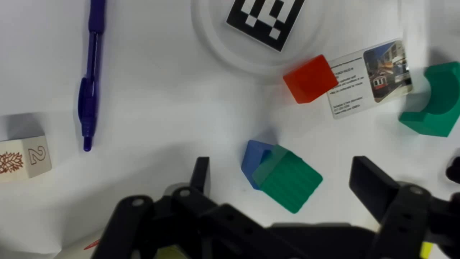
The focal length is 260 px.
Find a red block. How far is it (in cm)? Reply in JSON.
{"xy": [312, 79], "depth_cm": 21.4}
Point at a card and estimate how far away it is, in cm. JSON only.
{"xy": [371, 71], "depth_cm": 24.9}
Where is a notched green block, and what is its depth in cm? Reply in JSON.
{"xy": [288, 180], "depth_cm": 15.6}
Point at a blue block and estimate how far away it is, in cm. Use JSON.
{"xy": [257, 148], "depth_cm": 20.5}
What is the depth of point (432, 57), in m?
0.255
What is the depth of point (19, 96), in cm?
21.8
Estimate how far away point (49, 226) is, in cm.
23.2
